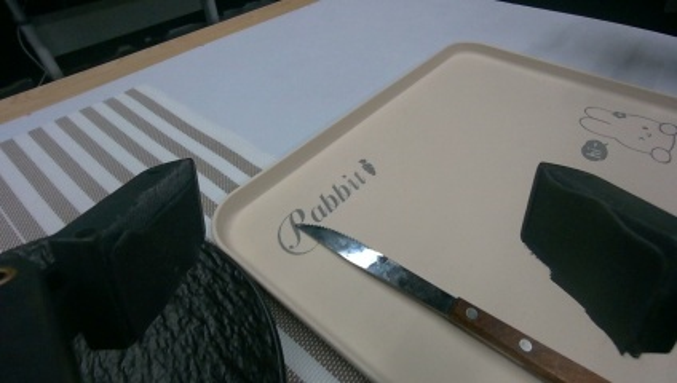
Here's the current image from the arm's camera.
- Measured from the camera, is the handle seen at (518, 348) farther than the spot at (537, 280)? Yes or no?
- no
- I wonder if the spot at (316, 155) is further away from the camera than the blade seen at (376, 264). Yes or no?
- yes
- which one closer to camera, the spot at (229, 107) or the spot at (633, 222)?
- the spot at (633, 222)
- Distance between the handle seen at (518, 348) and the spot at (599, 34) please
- ~496 millimeters
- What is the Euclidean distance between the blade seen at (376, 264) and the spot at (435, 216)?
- ~59 millimeters
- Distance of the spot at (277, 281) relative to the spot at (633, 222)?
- ~174 millimeters
